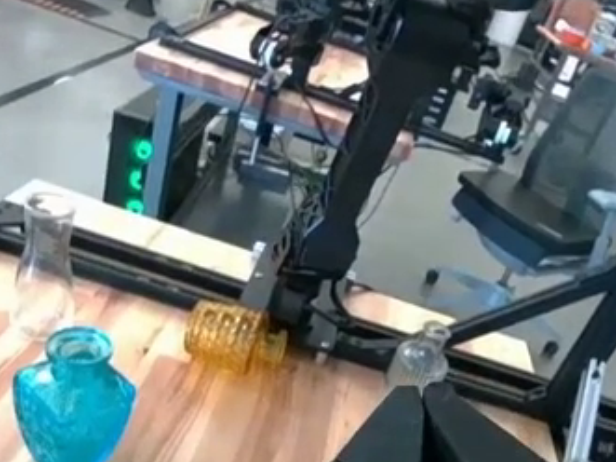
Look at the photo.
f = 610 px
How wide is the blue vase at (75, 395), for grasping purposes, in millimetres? 84 mm
